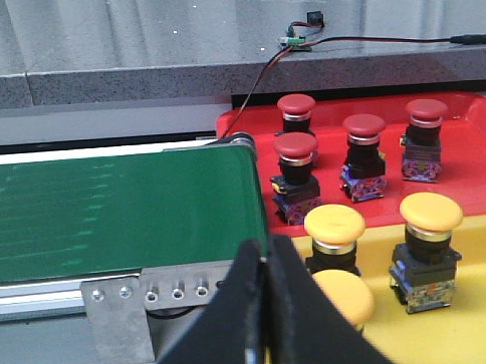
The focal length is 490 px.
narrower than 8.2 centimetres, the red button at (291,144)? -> Yes.
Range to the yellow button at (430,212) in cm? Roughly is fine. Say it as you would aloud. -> Thirty-two centimetres.
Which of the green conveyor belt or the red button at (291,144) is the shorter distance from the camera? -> The green conveyor belt.
